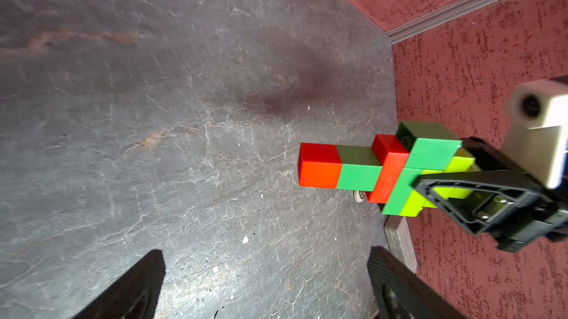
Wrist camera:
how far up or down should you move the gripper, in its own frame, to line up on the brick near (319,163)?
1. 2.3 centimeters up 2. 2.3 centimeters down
2. 2.3 centimeters down
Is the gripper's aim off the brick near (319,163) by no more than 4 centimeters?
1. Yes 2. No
2. No
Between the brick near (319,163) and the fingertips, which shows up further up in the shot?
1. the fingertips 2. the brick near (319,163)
2. the brick near (319,163)
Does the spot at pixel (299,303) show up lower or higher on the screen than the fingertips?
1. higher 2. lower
2. lower
